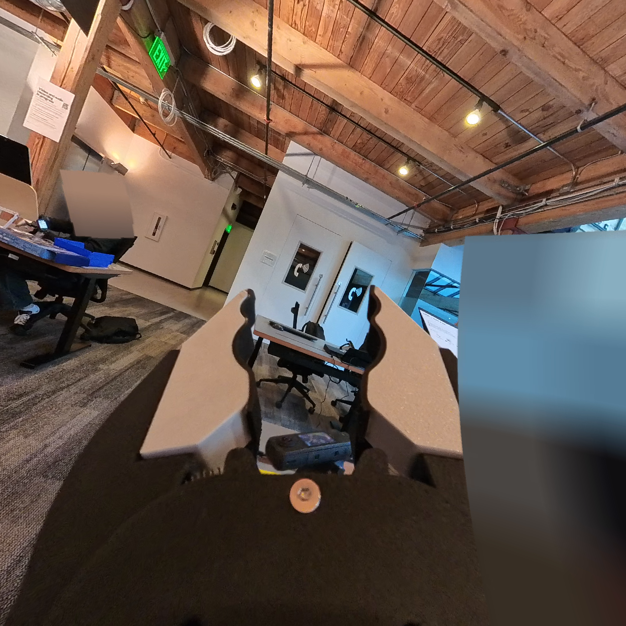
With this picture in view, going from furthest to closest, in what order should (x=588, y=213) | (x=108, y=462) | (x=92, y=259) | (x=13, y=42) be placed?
(x=13, y=42), (x=588, y=213), (x=92, y=259), (x=108, y=462)

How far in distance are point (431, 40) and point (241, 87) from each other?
262.8 centimetres

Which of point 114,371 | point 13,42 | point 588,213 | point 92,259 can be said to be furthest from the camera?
point 13,42

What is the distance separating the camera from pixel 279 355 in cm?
187.8

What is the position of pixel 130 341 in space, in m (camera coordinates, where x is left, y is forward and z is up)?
(1.812, 2.609, -0.280)

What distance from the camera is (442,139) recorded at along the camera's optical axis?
300.4 centimetres

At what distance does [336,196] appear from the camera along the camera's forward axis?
4.509 m

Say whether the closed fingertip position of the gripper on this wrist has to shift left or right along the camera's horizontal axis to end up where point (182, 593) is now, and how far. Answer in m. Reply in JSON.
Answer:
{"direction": "left", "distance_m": 0.019}

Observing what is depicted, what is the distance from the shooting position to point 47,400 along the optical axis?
4.795 feet

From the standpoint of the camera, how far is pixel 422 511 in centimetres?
4.8

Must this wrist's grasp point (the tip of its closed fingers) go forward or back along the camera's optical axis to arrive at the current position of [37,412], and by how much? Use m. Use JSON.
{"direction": "forward", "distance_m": 1.210}

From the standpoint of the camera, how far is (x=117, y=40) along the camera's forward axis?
332.9 centimetres

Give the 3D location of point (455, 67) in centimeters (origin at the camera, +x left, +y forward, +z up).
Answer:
(-125.7, 230.8, 215.6)

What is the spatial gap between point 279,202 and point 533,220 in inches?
141.93

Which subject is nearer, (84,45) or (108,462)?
(108,462)

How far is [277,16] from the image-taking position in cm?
252.1

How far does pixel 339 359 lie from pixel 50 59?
19.377 feet

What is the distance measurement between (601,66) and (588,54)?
137 millimetres

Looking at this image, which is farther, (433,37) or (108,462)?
(433,37)

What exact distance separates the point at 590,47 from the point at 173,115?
178.31 inches

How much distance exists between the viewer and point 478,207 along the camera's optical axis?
400.4 cm

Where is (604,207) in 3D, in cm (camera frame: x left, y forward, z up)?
(-264.5, 237.9, 95.5)

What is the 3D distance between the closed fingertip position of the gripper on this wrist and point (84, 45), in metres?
3.663

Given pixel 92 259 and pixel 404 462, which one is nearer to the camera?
pixel 404 462

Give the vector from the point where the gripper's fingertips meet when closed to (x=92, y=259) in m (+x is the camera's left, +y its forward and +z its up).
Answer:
(1.442, 1.563, 0.338)

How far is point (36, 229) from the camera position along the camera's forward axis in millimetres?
1722

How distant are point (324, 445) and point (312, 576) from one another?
1.047 feet
